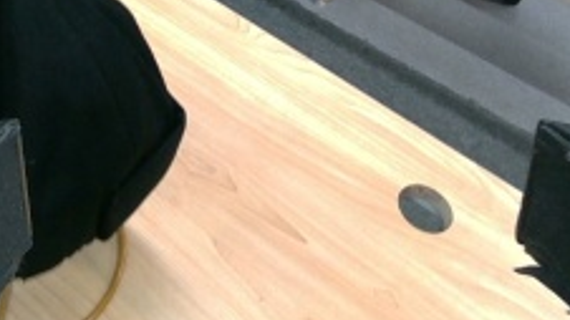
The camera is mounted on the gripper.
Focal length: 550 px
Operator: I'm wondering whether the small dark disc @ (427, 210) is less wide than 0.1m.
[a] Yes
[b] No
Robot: [a]
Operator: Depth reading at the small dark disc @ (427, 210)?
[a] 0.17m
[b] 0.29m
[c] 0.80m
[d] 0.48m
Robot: [d]
